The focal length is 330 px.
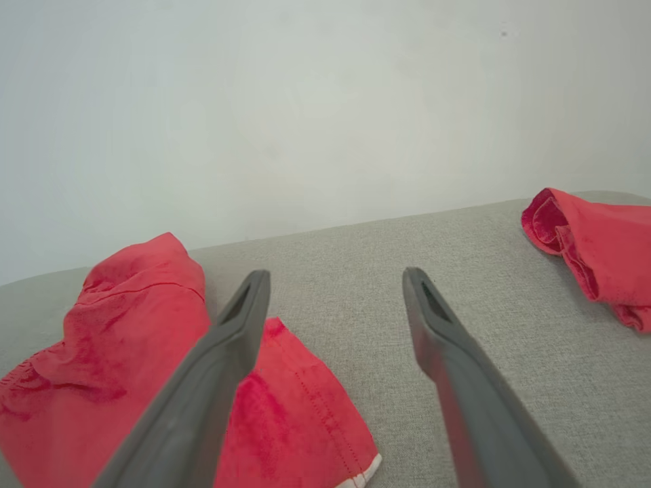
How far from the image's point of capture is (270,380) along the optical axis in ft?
0.66

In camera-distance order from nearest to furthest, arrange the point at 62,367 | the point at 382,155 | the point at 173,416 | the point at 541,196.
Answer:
the point at 173,416 < the point at 62,367 < the point at 541,196 < the point at 382,155

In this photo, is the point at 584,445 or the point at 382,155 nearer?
the point at 584,445

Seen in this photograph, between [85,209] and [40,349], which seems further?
[85,209]

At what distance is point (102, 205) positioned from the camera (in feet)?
2.25

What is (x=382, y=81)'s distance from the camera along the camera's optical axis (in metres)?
0.52

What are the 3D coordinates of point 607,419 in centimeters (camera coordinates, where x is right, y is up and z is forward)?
(15.1, -9.5, 16.5)

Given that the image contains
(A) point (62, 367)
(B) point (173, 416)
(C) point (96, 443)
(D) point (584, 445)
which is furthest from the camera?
(A) point (62, 367)

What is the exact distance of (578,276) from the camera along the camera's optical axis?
0.759 ft

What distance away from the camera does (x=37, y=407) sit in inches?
9.30

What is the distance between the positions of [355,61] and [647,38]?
0.44 metres

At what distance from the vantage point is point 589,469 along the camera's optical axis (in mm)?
149

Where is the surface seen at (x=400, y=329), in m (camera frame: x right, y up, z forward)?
(0.056, -0.064, 0.249)

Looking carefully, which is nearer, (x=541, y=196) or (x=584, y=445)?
(x=584, y=445)

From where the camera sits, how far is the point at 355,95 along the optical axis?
53.7 cm

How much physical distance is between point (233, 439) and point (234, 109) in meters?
0.52

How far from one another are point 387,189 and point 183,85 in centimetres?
38.8

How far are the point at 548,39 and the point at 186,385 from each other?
0.63 metres

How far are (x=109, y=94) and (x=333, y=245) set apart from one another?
0.50 meters

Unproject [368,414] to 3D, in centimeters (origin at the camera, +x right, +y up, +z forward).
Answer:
(2.6, -10.3, 19.9)

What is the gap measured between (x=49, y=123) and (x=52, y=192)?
144mm

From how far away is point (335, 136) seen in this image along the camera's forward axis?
571 mm

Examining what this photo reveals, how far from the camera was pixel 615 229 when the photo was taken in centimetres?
24.1
